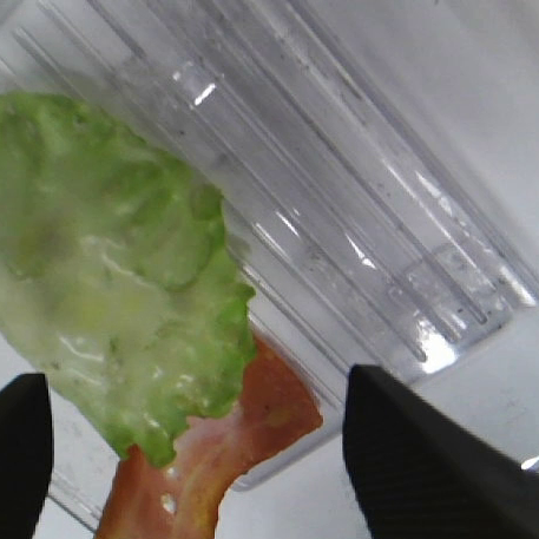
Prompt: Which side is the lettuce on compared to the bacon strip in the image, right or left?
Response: left

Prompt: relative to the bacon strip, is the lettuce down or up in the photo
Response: up

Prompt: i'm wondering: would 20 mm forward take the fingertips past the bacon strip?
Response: no

